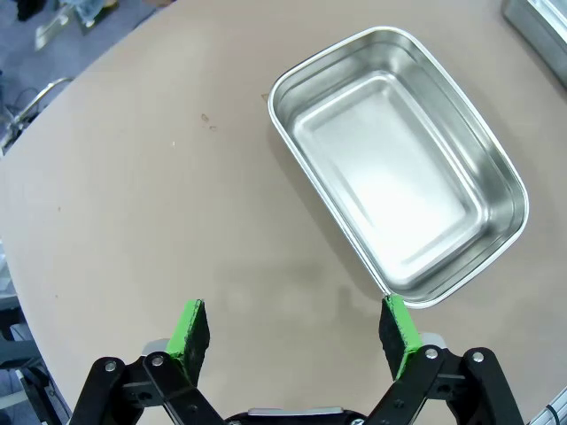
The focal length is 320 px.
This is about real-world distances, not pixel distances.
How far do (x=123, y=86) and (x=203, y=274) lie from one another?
0.22 meters

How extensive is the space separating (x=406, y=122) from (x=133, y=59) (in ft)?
0.95

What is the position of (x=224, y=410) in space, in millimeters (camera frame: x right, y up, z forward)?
(-51, -170, 244)

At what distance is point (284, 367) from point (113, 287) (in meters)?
0.17

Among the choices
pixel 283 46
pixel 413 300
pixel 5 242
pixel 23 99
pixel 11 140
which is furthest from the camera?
pixel 23 99

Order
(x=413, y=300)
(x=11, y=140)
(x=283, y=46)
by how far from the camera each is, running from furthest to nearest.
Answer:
(x=11, y=140)
(x=283, y=46)
(x=413, y=300)

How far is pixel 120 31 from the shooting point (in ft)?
4.62

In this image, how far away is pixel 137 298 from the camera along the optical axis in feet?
0.88

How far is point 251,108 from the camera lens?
0.27 meters

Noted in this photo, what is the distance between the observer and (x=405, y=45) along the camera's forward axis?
0.679ft

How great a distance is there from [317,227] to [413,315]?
4.11 inches

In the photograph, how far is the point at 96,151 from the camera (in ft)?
0.96

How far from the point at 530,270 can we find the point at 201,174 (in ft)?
0.99

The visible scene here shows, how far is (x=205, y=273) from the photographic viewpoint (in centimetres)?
26.0

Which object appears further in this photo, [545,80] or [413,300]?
[545,80]

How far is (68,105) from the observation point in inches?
12.13

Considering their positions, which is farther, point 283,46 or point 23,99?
point 23,99

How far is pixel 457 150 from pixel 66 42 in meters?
2.22

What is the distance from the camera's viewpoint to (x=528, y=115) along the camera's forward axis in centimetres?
23.2

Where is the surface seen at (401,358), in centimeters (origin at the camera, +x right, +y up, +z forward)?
(4.2, -5.0, 10.1)

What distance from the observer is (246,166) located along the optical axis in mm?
265

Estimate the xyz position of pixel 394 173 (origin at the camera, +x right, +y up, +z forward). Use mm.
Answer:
(90, 35, 246)
